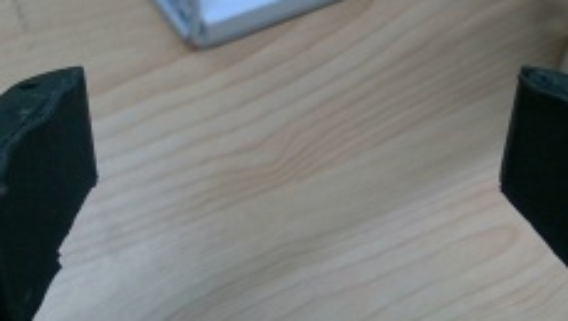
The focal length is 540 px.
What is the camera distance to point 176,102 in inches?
8.17

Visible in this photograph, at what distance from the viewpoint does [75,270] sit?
0.546 ft

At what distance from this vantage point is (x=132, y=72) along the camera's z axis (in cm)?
21.5

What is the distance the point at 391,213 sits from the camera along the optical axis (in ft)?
0.611

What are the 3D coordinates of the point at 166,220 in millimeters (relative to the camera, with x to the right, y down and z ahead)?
(-39, 20, 178)

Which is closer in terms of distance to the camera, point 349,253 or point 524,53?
point 349,253

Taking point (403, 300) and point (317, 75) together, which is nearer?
point (403, 300)

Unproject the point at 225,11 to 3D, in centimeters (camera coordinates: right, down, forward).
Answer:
(-2.5, -6.4, 22.5)

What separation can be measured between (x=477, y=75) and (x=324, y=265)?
4.43 inches

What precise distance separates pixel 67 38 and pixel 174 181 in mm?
89

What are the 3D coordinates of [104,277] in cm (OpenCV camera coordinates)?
(-5.5, 3.6, 16.6)

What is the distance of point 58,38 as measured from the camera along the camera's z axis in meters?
0.224

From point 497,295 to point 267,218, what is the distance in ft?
0.248

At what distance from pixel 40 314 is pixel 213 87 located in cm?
10.2

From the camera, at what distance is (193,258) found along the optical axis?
17.2 cm

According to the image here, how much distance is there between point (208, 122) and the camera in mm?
203

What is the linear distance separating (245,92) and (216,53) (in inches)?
1.02

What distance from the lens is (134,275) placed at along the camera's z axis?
6.57 inches

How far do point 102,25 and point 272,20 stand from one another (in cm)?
7.5

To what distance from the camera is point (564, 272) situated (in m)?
0.179
